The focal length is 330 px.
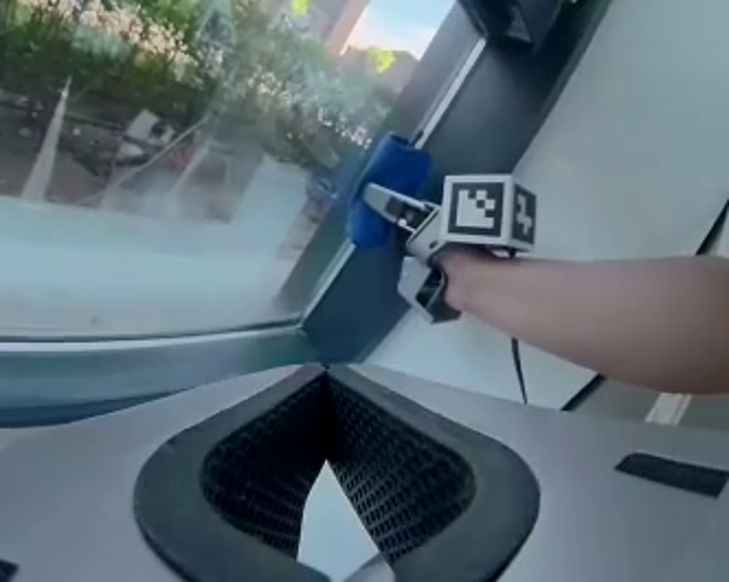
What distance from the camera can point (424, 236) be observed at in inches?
13.03

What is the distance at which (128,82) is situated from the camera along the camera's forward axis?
20.4 cm

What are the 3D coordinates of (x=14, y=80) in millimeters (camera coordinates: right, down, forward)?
(-278, -151, 140)

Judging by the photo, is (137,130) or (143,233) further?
(143,233)

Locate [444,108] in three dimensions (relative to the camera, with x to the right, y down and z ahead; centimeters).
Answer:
(12.3, -25.6, 42.9)

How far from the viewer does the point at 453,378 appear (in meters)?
0.501

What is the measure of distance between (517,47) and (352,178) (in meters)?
0.302

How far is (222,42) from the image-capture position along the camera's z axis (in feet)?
0.744

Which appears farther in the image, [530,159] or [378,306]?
[378,306]

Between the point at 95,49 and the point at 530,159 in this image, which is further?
the point at 530,159

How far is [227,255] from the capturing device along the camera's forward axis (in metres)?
0.442

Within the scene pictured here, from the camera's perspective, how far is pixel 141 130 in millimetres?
244

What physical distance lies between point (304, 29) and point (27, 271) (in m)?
0.407

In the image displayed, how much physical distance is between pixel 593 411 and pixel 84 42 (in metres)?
0.661

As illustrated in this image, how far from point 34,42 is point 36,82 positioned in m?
0.034

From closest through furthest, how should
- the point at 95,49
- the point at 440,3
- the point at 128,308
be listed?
the point at 95,49, the point at 440,3, the point at 128,308

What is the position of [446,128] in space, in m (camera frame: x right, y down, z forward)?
(0.125, -0.228, 0.438)

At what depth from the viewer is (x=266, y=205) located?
1.382 ft

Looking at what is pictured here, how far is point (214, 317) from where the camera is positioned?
1.619 ft

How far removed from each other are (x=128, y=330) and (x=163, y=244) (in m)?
0.139

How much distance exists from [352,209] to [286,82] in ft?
0.597

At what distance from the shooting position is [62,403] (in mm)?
287

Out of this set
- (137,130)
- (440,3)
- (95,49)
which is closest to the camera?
(95,49)
